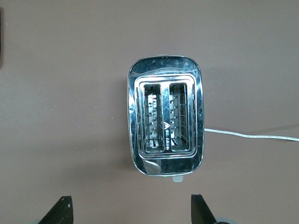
Quick one: fingertip distance to the toaster @ (165, 122)?
26.2 centimeters
